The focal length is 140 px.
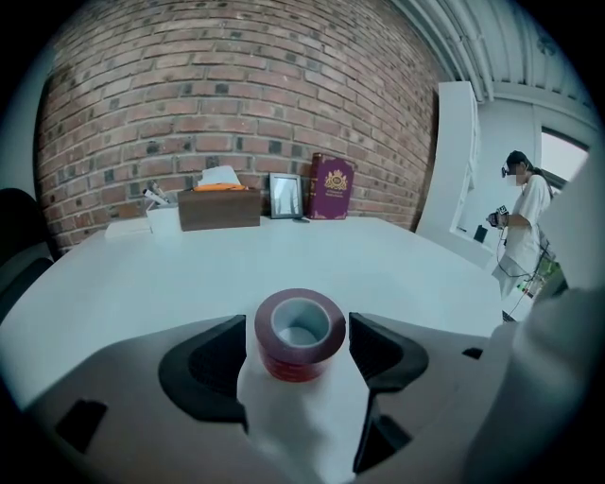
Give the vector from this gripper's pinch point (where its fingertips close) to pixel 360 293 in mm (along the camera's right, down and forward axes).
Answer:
(73, 20, 76)

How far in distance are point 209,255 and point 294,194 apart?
337 mm

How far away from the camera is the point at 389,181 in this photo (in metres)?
0.70

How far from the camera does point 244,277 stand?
18.9 cm

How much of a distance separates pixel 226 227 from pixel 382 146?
769 millimetres

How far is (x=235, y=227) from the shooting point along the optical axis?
344 mm

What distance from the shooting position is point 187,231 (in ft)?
0.95

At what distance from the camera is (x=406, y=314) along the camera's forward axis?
15.3 cm

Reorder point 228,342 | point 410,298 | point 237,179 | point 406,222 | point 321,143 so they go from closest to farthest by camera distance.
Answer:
point 228,342 → point 410,298 → point 237,179 → point 321,143 → point 406,222

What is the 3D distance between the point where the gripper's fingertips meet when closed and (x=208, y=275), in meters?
0.16

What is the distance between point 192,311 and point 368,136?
79.4cm

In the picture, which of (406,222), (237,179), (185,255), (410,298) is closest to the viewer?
(410,298)

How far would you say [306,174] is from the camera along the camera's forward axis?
0.49 m

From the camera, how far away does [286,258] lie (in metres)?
0.25

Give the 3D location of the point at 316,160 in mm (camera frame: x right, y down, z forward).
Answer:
(43, -262, 422)

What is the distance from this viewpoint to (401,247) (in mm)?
367

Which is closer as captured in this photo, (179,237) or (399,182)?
(179,237)

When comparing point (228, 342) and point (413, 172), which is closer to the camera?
point (228, 342)

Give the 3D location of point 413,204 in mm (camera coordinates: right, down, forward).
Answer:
(841, -282, 913)

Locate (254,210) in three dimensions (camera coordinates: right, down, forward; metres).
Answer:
(-0.122, -0.079, 0.347)

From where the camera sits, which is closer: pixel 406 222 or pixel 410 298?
pixel 410 298

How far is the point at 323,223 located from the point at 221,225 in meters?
0.31

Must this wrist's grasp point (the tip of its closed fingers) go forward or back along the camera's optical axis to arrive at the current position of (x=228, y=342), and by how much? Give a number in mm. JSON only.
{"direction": "back", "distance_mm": 51}

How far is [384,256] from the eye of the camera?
301mm

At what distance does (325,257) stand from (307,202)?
11.38 inches

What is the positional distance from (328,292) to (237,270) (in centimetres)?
13.4

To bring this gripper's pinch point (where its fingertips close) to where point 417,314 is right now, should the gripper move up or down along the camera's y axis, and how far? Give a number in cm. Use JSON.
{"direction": "down", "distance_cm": 4.6}
